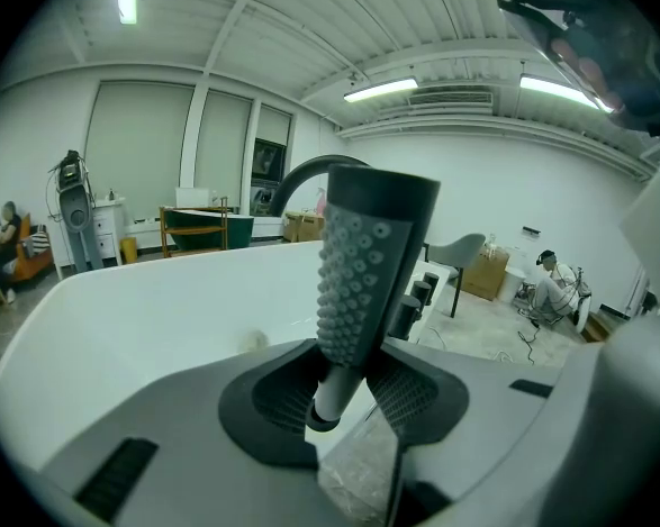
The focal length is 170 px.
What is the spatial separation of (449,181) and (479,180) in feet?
1.653

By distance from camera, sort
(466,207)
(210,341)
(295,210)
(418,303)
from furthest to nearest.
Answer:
(295,210)
(466,207)
(210,341)
(418,303)

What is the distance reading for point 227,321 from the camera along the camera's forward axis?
2.199 feet

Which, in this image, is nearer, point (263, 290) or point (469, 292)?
point (263, 290)

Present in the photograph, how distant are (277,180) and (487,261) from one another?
11.588 feet

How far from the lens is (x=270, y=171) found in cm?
275.4

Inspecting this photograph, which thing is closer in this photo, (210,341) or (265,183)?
(210,341)

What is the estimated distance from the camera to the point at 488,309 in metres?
1.436

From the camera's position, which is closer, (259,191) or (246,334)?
(246,334)

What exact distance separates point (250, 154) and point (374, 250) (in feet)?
10.127

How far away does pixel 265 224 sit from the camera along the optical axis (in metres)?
2.920

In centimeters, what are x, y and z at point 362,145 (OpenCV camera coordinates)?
(68.3, -254.2, 315.2)

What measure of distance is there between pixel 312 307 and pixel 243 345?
0.437 m

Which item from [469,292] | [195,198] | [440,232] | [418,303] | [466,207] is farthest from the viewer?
[440,232]

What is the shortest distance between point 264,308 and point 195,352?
0.372m

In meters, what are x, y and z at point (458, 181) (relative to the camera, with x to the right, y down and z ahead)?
(2.105, -1.354, 2.204)

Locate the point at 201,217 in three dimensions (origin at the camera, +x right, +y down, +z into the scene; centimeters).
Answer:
(-143.3, -50.5, 161.2)

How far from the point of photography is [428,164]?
2.441 meters

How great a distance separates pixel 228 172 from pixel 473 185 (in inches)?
153.83

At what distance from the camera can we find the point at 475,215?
2155 millimetres

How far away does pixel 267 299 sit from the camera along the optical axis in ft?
2.629

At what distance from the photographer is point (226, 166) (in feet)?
7.211

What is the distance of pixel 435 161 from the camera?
234.9 centimetres
